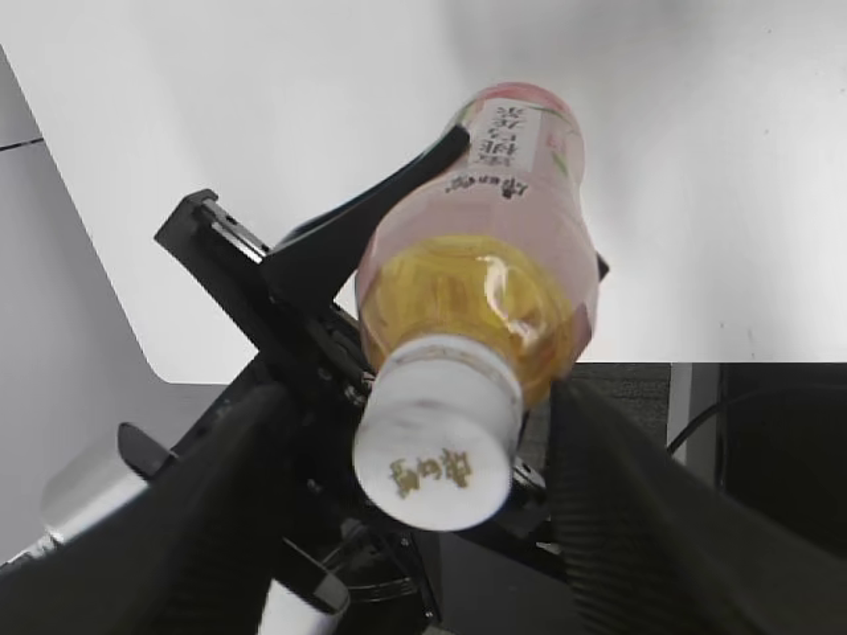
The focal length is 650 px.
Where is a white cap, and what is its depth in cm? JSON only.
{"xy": [437, 437], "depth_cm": 10.9}
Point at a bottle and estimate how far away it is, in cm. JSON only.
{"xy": [478, 278], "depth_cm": 13.6}
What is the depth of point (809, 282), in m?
0.314
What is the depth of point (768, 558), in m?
0.067
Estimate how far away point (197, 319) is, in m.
0.630
